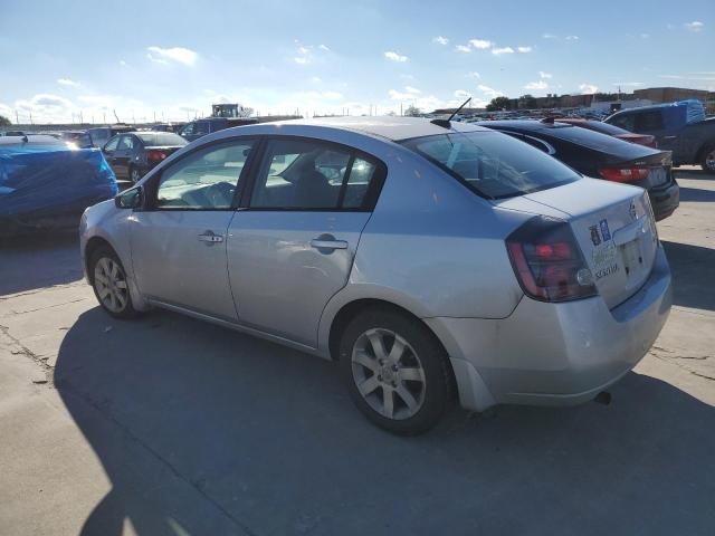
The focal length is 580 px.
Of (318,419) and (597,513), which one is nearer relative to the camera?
(597,513)

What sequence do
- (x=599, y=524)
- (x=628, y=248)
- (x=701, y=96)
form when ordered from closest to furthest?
(x=599, y=524) < (x=628, y=248) < (x=701, y=96)

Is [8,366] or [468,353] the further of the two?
[8,366]

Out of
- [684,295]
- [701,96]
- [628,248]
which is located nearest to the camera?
[628,248]

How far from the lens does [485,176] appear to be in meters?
3.00

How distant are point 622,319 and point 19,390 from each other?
3.61 m

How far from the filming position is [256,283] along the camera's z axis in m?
3.47

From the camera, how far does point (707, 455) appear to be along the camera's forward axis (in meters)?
2.78

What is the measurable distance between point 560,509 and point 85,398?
2.80 meters

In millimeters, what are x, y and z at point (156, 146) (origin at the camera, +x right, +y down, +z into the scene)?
(-5095, -3080, 14680)

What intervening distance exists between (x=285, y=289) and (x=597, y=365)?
5.53ft

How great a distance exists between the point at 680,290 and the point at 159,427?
4.44 meters

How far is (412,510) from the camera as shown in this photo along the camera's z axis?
2480 mm

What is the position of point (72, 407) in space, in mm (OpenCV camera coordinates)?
(-1723, 839, 3486)

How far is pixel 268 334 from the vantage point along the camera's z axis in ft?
11.7

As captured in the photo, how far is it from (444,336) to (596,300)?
0.69 m

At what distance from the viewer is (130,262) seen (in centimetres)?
450

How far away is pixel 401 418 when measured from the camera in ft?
9.81

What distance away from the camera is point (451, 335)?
267cm

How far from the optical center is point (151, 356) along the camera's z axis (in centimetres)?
418

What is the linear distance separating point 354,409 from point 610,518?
4.77ft

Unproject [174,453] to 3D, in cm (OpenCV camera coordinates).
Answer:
(-93, 95, 296)

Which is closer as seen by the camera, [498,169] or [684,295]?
[498,169]
